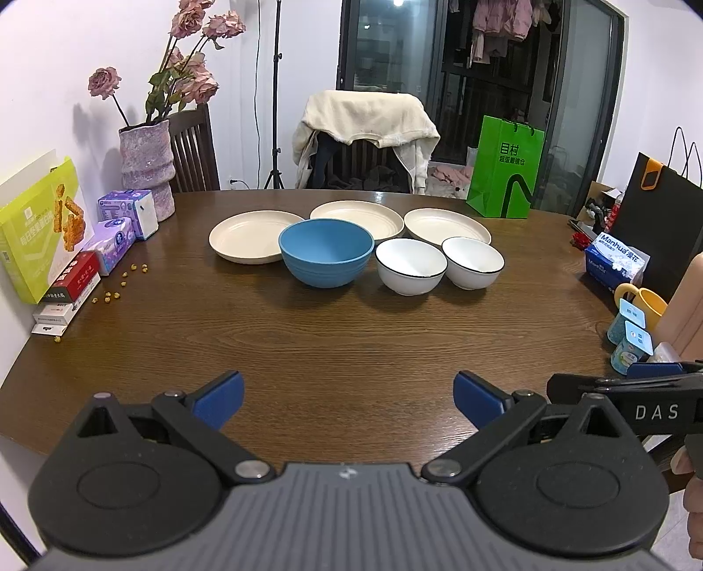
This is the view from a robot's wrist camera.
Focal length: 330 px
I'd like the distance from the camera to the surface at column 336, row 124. About 4.6 feet.
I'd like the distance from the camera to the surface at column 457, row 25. About 7.9 feet.
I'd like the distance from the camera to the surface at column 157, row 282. About 1.7 feet.
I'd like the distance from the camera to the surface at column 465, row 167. About 12.1 feet.
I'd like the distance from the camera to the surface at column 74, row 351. About 1.2 feet.
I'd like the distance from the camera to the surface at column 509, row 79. About 10.4 feet.
